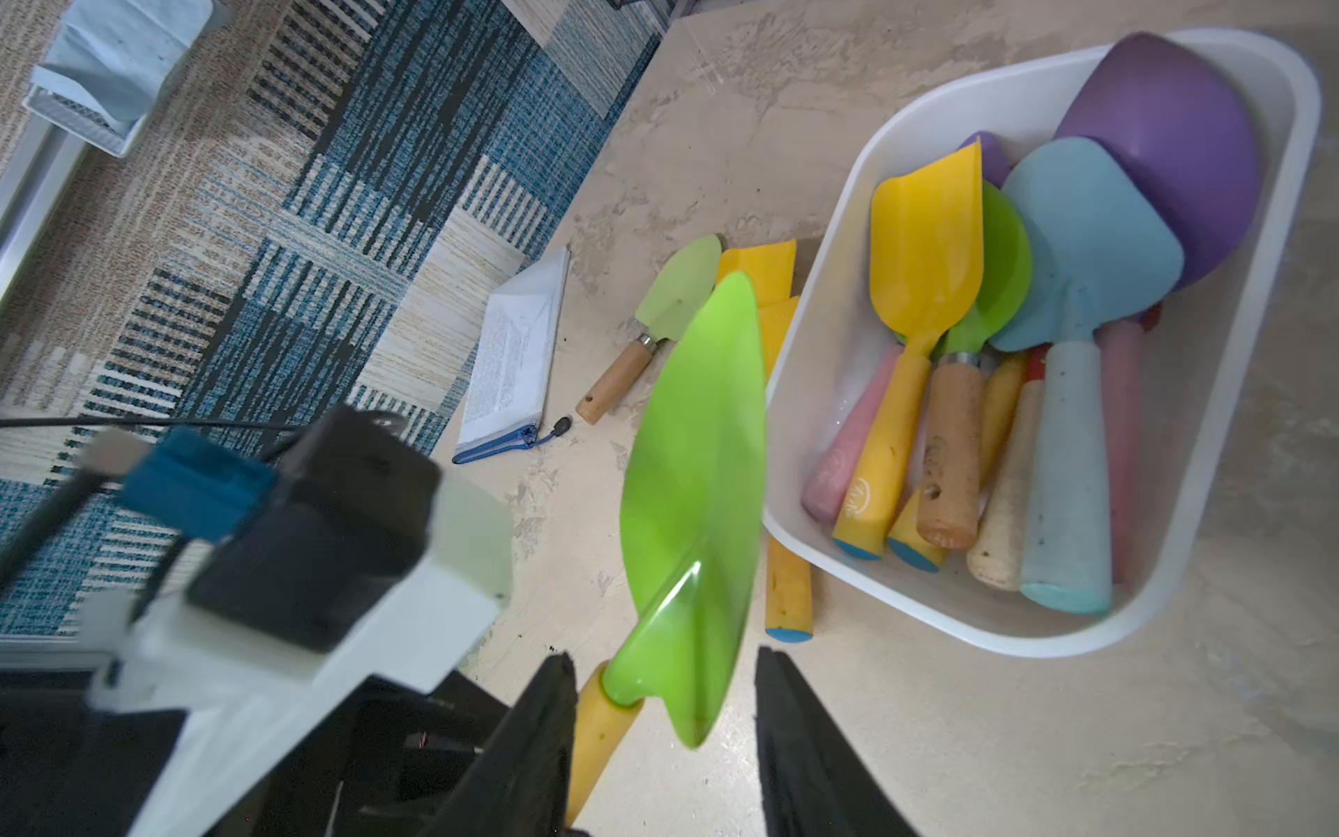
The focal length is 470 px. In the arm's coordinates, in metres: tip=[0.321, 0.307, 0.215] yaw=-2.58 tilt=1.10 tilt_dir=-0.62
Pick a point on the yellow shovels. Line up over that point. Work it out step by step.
Yellow shovels: pixel (761, 266)
Going straight down, the gripper lands at: (897, 692)
Offset right in the picture ≈ -0.031 m
Offset up in the picture ≈ 0.262 m
Picture right, in the arm's axes = (cos(yaw), sin(yaw)) = (cos(-2.58), sin(-2.58)) = (-0.846, -0.533)
Picture up, in the arm's axes = (-sin(yaw), cos(yaw)) = (0.533, -0.846)
Move = offset right × picture right + offset up × picture up = -0.031 × (-0.846, -0.533) + 0.262 × (0.533, -0.846) = (0.166, -0.205) m
New position = tip + move = (0.321, 0.307) + (0.166, -0.205) = (0.487, 0.102) m
Length of the move = √(0.166² + (-0.205)²) = 0.264 m
Lined up to begin with (within 0.02 m)? 0.264 ≥ 0.02, so no
